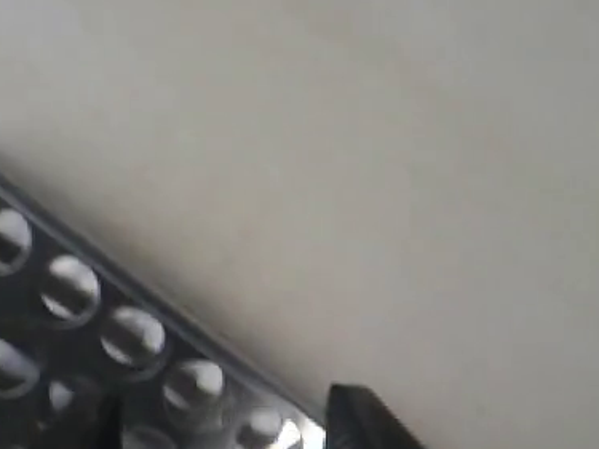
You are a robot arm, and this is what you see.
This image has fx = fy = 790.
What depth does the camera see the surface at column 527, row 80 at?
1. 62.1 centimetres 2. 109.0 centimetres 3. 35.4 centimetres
3
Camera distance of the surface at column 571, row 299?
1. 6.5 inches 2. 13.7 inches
2
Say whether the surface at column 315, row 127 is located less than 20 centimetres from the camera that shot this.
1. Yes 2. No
2
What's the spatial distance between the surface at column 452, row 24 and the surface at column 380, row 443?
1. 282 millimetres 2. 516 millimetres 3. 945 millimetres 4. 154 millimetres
1
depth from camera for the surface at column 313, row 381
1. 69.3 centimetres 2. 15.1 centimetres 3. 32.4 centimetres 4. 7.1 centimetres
3
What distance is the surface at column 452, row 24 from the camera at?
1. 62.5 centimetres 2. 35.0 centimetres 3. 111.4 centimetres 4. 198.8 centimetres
2
